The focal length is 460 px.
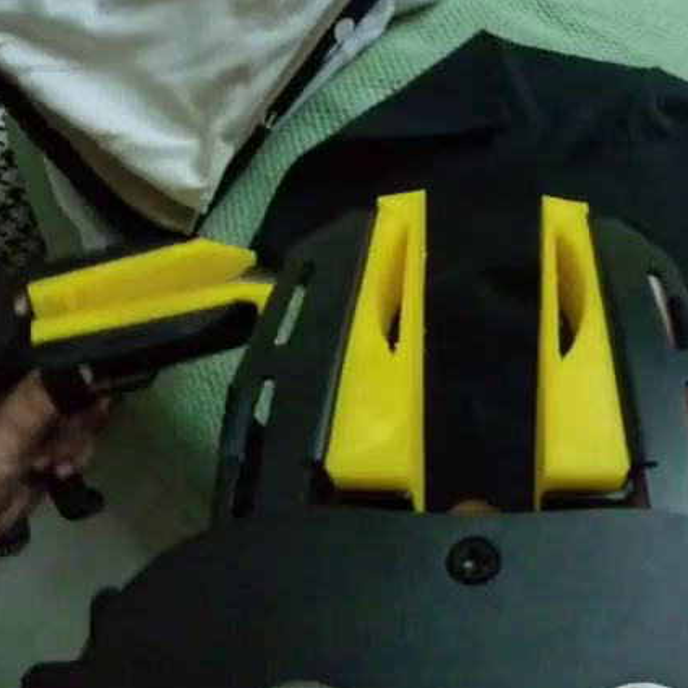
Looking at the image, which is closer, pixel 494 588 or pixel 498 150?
pixel 494 588

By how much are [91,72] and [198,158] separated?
0.10 metres

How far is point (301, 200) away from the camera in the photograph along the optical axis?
0.960 ft

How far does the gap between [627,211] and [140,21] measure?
332 mm

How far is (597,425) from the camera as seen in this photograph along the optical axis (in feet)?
0.21

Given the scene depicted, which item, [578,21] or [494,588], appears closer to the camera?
[494,588]

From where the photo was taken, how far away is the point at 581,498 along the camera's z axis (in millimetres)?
62

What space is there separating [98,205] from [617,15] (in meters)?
0.44

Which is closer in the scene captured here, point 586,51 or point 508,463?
point 508,463

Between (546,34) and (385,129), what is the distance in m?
0.15

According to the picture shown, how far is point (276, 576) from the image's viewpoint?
5.7 cm

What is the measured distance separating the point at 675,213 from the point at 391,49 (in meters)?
0.24

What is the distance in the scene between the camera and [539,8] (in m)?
0.27

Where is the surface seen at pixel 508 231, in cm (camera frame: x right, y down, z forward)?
(9.2, -6.2, 23.9)

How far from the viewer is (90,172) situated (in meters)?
0.30

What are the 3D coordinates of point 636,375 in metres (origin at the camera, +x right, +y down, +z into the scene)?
(0.047, 0.007, 0.065)

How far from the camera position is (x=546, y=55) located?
0.26 m

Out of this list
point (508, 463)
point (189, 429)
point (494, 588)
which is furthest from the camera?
point (189, 429)

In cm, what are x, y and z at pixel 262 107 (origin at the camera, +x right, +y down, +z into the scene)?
(-6.0, -14.7, 27.3)

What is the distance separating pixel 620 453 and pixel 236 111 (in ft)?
0.90

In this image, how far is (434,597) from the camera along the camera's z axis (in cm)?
5.1

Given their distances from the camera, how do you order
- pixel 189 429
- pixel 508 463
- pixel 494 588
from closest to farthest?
pixel 494 588, pixel 508 463, pixel 189 429

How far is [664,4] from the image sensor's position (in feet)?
0.82
